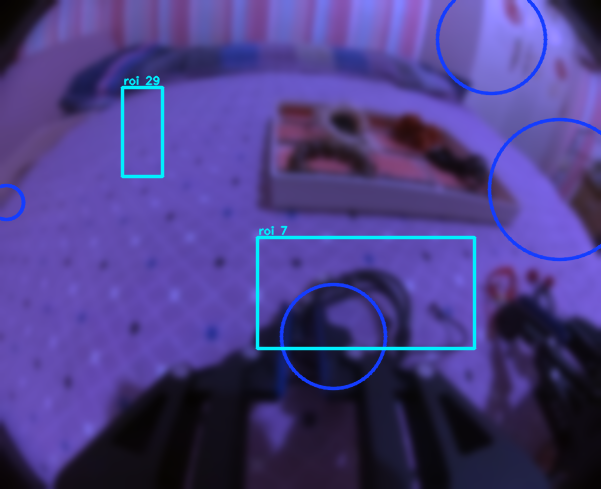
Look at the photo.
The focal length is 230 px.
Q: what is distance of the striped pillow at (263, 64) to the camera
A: Roughly 72.7 cm.
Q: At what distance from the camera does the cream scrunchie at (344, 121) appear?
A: 27.0 cm or so.
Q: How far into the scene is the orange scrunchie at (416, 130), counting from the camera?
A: Maybe 30.1 cm.
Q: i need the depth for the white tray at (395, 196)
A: About 18.8 cm from the camera.
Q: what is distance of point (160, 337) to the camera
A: Depth: 11.1 cm.
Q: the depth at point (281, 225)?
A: Point (281, 225) sits about 18.2 cm away.
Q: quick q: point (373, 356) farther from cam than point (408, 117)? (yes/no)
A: no
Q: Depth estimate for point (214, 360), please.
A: Estimated at 10.8 cm.
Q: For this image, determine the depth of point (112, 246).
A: 15.0 cm or so.
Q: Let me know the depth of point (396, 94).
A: I'd say 66.4 cm.
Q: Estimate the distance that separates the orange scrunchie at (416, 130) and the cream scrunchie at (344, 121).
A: 13.0 cm or so.
